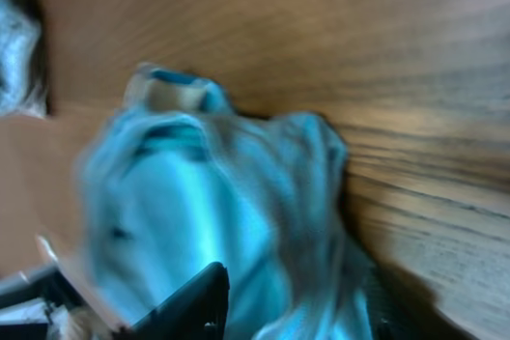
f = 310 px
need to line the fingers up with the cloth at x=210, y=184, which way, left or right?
Left, no doubt.
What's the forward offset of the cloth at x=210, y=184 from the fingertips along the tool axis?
Approx. 2.7 cm.
